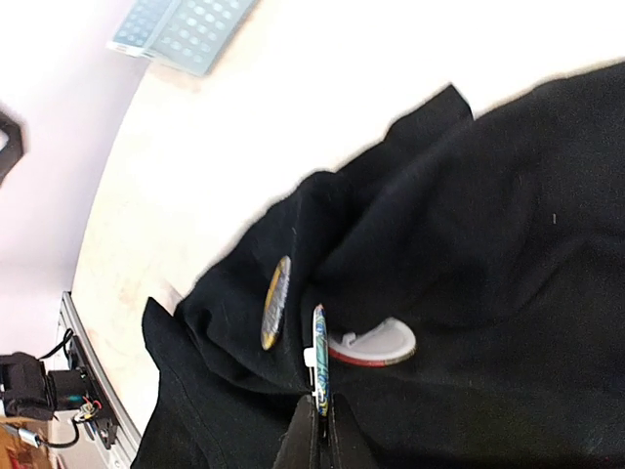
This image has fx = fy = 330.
From the viewpoint of this photo, the surface at (534, 194) is 5 inches away.
Between the surface at (557, 307) and the surface at (70, 255), the nearer to the camera turns out to be the surface at (557, 307).
The surface at (232, 176) appears at a camera distance of 11 inches.
The photo places the surface at (391, 284) at a depth of 6 inches.
